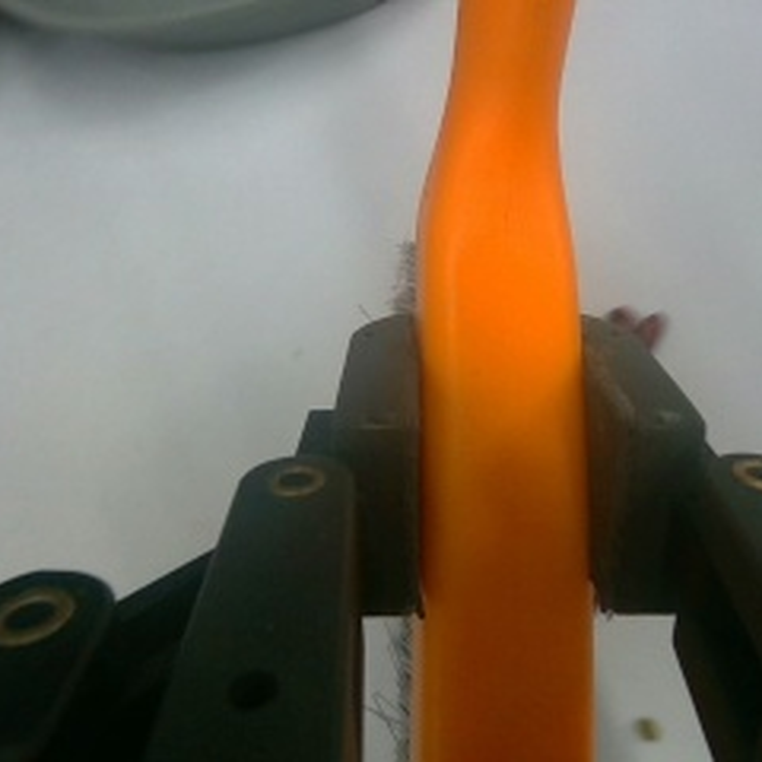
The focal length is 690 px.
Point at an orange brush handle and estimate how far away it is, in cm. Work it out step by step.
Location: (506, 630)
Edge pixels: (423, 380), (579, 380)
Size in pixels = 579 - 423 = 156 px
Actual size ≈ 1.8 cm
Depth = focal length · actual size / size in pixels = 690 · 1.8 / 156 = 8.0 cm
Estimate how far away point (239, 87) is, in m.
0.238
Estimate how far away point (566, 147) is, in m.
0.215
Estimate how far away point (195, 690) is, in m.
0.047
